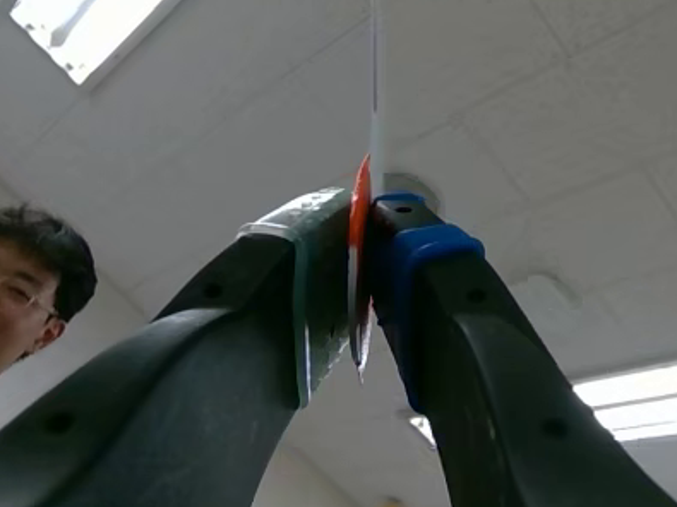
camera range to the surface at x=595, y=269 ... 1513 mm
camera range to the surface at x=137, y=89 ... 1750 mm
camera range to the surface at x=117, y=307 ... 2586 mm
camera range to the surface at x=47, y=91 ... 1926 mm
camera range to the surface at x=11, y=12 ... 1767 mm
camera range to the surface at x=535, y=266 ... 1587 mm
